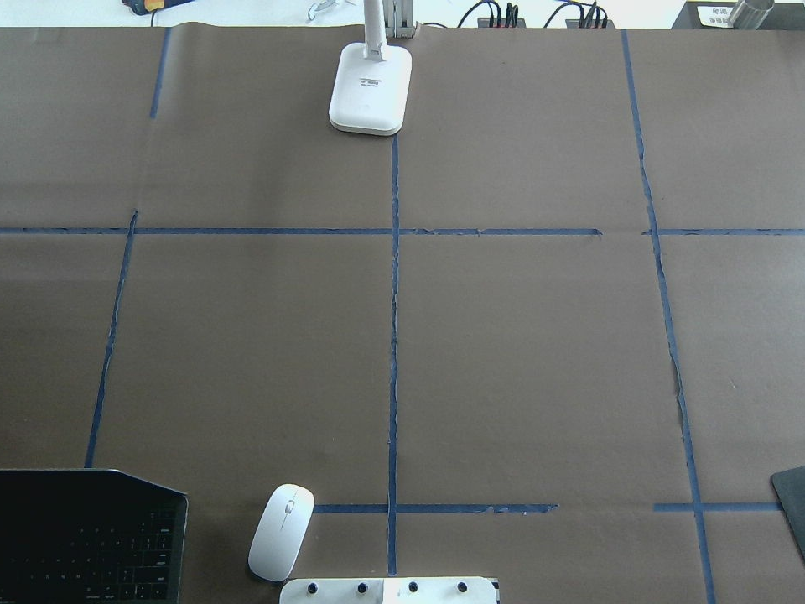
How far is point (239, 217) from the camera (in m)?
0.901
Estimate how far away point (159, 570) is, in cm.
71.8
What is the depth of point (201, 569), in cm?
73.0
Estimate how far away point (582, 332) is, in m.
0.846
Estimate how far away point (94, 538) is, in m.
0.731
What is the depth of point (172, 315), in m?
0.850
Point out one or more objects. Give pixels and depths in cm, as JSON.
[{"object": "white computer mouse", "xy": [287, 514], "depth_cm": 73.2}, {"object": "grey laptop", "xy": [19, 536], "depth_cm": 73.1}, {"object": "white desk lamp", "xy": [369, 96], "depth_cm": 96.3}, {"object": "black power strip", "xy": [593, 21], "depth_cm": 112.1}, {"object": "silver metal cylinder", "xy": [749, 14], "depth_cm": 107.6}]
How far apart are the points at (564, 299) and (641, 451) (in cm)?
23.2
